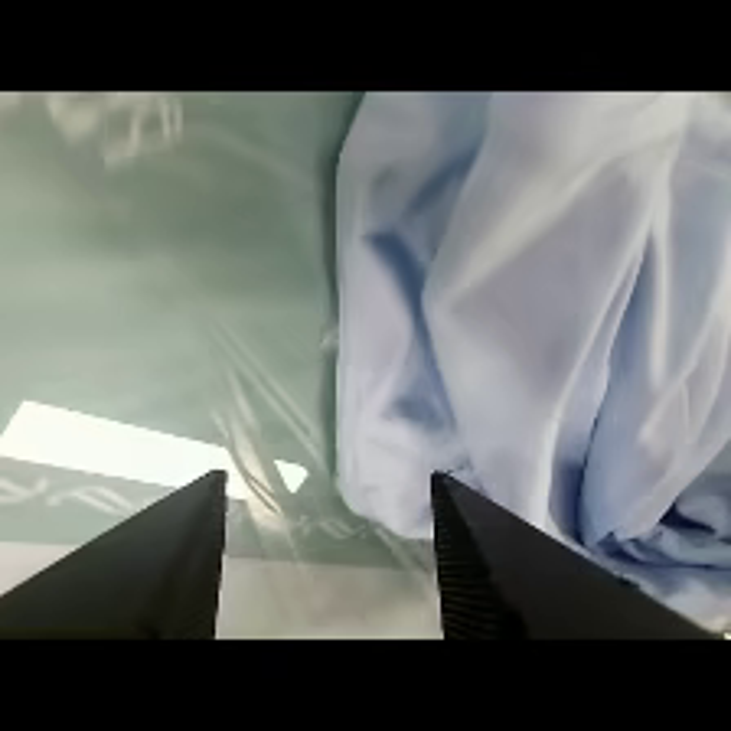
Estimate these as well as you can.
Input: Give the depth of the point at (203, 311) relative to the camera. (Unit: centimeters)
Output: I'd say 21.8cm.
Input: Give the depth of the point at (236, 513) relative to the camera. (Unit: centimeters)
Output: I'd say 27.1cm.
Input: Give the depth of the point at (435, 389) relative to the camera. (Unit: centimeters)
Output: I'd say 28.5cm.
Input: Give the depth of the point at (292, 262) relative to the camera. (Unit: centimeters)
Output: I'd say 22.5cm.
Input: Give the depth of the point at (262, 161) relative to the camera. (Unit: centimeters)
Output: I'd say 20.2cm.
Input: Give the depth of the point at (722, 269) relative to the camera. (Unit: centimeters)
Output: I'd say 34.7cm.
